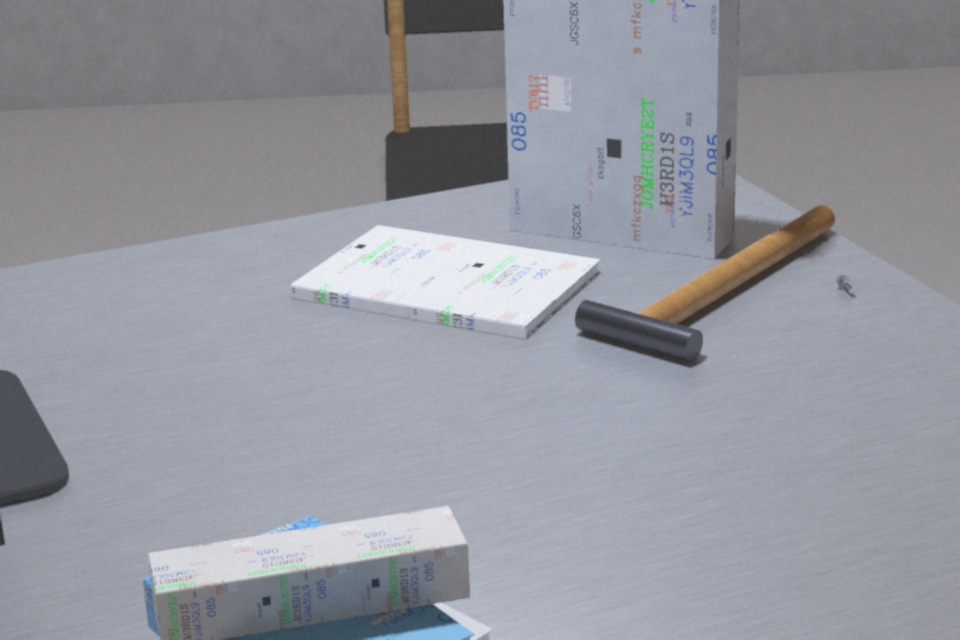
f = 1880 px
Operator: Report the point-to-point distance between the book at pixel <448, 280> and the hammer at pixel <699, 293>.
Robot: About 0.23 m.
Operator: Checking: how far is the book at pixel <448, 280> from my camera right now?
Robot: About 1.67 m.
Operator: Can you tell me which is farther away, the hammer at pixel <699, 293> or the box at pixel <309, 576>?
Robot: The hammer.
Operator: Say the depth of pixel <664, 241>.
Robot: About 1.74 m.
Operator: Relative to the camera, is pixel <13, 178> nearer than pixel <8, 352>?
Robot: No.
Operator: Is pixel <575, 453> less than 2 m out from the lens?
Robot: Yes.
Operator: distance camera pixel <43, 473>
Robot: About 1.37 m.
